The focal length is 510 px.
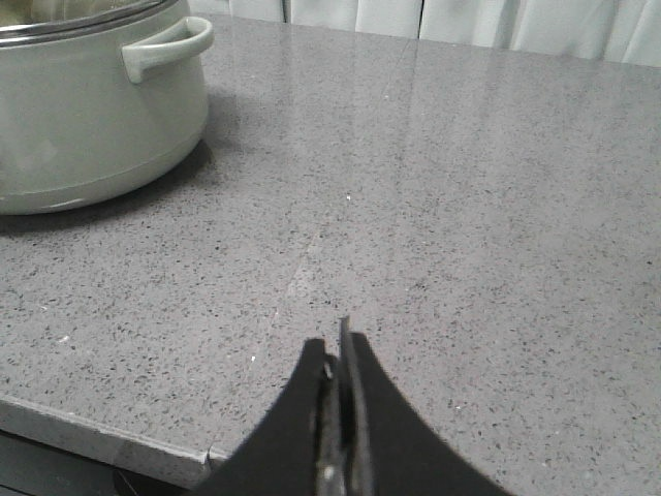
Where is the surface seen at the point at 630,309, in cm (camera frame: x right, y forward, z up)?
(19.5, 33.0, -4.7)

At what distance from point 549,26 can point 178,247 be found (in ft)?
1.871

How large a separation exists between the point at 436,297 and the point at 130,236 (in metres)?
0.220

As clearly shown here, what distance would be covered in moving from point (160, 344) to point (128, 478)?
7.0 cm

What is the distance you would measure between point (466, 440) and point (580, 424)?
63 mm

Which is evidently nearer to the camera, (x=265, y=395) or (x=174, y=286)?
(x=265, y=395)

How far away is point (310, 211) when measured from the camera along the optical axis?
39.9 cm

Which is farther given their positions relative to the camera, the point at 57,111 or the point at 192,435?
the point at 57,111

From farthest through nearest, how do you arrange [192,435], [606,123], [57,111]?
[606,123], [57,111], [192,435]

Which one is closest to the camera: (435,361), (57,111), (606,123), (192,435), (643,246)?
(192,435)

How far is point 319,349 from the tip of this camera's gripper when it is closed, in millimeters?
15

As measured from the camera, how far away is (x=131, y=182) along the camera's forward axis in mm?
377

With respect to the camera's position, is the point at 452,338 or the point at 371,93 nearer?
the point at 452,338

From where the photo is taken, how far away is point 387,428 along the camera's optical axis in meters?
0.076

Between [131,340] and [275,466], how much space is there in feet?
0.836

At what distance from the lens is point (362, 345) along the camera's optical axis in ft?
0.353

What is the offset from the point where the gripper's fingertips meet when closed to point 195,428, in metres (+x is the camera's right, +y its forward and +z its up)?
(-0.069, 0.140, -0.064)

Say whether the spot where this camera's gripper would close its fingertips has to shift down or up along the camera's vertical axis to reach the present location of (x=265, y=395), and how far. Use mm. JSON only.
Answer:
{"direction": "down", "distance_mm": 53}

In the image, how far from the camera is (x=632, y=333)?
314mm

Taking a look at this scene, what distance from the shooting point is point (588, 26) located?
65.3 centimetres

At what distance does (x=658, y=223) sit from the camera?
1.318ft

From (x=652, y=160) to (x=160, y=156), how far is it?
0.438 m

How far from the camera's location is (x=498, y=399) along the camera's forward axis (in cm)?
27.5

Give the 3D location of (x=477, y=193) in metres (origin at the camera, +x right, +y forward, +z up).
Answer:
(0.125, 0.425, 0.035)

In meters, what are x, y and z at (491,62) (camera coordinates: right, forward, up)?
(0.209, 0.655, 0.222)

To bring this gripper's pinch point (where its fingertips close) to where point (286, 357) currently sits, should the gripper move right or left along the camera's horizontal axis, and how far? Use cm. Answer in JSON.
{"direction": "left", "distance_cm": 2.6}

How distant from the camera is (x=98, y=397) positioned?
0.268m
